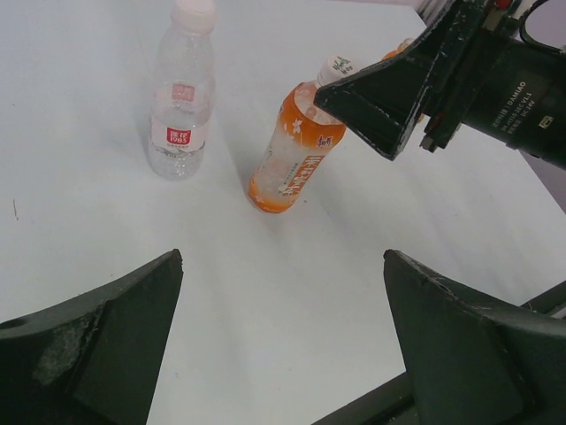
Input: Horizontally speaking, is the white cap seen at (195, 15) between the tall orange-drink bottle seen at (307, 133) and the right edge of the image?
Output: no
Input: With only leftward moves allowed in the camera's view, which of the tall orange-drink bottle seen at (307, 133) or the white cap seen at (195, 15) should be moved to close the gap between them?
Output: the tall orange-drink bottle
